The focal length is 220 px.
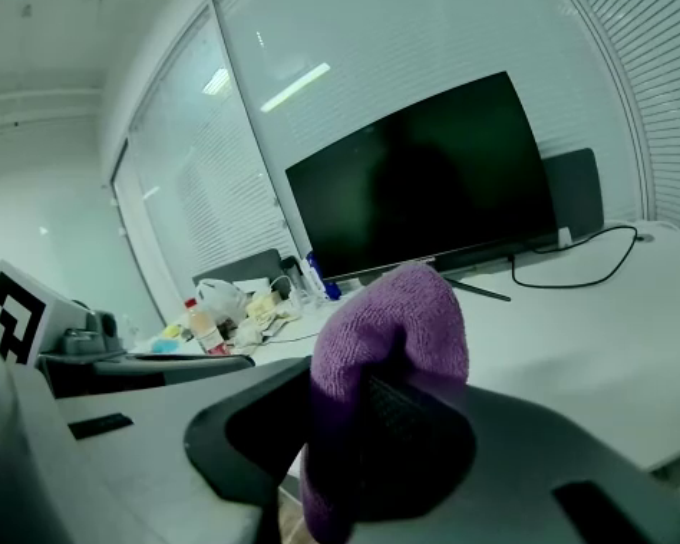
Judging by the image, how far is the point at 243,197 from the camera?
871mm

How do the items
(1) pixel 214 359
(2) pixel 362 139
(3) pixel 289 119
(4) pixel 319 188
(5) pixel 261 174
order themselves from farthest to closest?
1. (5) pixel 261 174
2. (3) pixel 289 119
3. (4) pixel 319 188
4. (2) pixel 362 139
5. (1) pixel 214 359

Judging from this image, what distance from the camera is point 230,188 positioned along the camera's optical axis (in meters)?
0.89

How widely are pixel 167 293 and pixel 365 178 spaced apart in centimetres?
197.7

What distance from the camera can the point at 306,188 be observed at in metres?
0.57

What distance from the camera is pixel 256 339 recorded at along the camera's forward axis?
660 millimetres

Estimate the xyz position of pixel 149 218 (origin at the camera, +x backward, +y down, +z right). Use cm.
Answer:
(-132.0, -37.3, -147.3)

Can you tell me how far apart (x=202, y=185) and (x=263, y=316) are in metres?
0.77

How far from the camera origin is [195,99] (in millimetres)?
771

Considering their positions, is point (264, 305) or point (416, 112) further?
point (264, 305)

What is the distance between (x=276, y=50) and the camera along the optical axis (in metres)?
0.56

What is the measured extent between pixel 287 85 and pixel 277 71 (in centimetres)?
8.7

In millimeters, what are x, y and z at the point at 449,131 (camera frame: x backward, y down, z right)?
(-380, -298, 240)

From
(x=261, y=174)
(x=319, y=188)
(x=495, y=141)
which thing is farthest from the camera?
(x=261, y=174)

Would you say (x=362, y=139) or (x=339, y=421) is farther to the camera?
(x=362, y=139)

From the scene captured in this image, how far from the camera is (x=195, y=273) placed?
126.6 cm

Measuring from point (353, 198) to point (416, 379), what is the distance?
503mm

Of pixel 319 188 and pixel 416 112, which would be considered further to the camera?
pixel 319 188

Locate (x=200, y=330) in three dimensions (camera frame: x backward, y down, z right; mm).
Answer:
(-520, 165, -372)

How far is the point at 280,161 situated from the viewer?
2.453ft

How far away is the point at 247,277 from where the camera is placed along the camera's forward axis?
99.2 cm

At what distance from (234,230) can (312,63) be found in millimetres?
786

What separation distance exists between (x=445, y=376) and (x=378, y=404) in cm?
3.0
